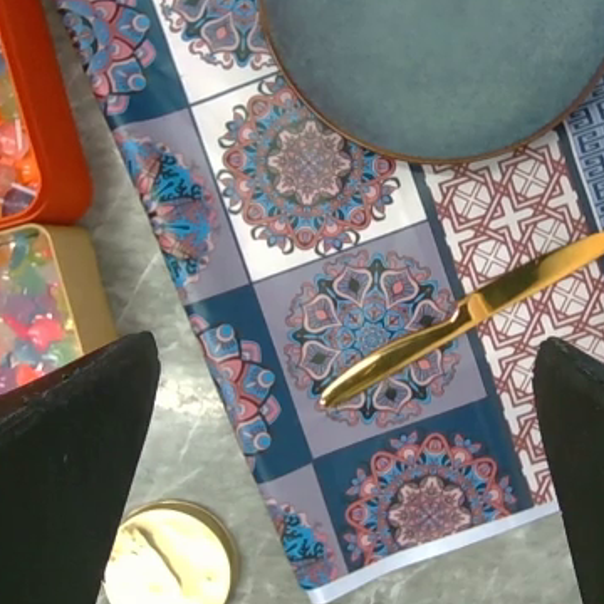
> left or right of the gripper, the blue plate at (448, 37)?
right
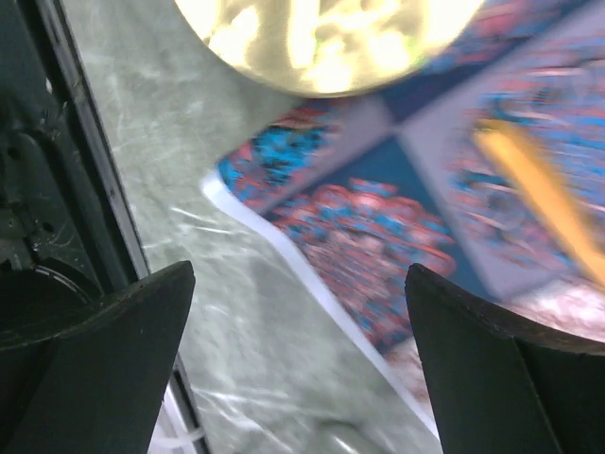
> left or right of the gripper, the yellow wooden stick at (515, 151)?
right
